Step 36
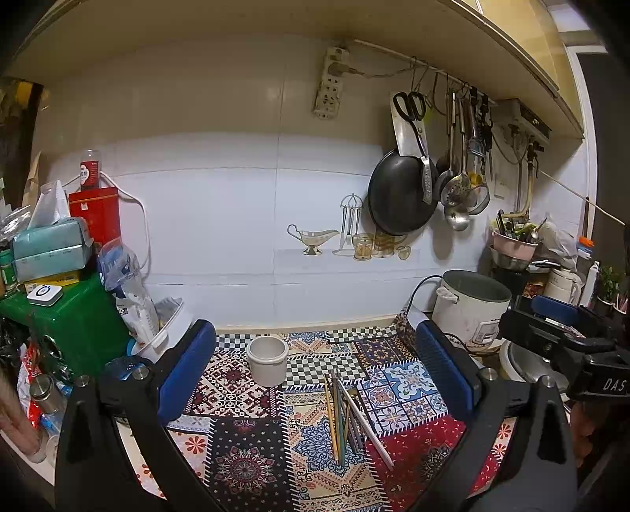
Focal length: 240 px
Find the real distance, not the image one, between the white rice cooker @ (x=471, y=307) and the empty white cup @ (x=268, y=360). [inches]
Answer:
21.1in.
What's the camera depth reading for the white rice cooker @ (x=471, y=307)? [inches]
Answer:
21.7in.
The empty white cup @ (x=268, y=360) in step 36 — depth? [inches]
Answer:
17.8in.
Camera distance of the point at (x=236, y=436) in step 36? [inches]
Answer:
13.3in.
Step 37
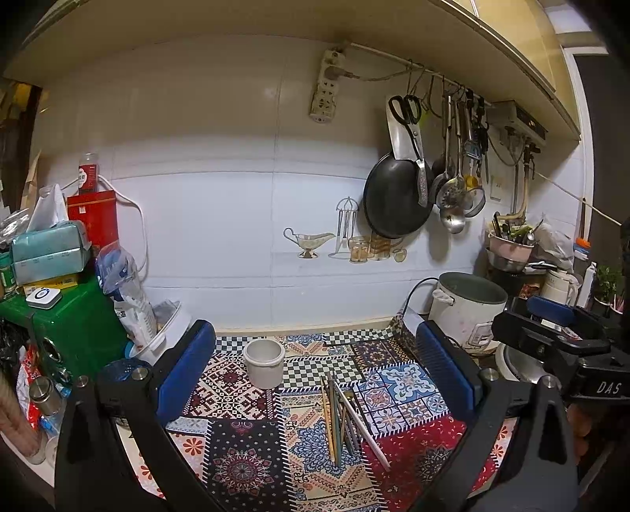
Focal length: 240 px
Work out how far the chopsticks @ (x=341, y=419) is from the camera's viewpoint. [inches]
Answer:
16.1in.
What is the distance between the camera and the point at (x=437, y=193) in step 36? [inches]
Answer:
22.8in.
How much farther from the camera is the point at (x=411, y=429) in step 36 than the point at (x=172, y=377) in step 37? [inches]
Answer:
11.8in.
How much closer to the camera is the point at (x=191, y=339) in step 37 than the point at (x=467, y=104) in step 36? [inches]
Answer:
16.3in.
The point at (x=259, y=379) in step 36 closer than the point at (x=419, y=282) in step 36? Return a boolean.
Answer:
True
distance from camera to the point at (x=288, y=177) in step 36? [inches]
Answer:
21.7in.
